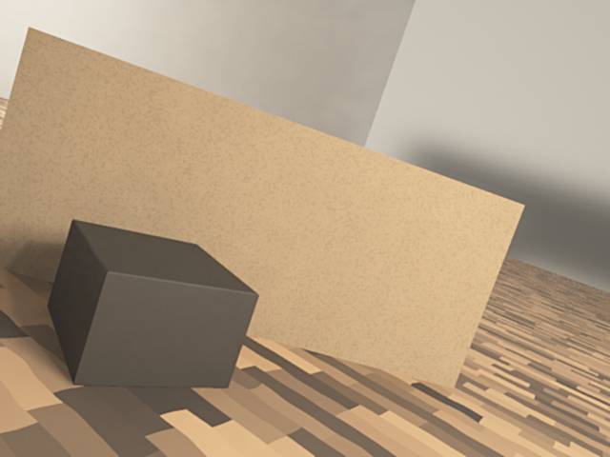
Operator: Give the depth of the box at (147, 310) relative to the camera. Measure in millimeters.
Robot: 265 millimeters
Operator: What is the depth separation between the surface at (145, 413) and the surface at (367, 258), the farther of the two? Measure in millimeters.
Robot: 164 millimeters
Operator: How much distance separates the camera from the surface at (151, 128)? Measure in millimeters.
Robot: 372 millimeters
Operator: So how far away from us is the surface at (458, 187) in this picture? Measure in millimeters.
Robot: 419 millimeters
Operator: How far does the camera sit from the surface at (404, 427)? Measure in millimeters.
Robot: 336 millimeters
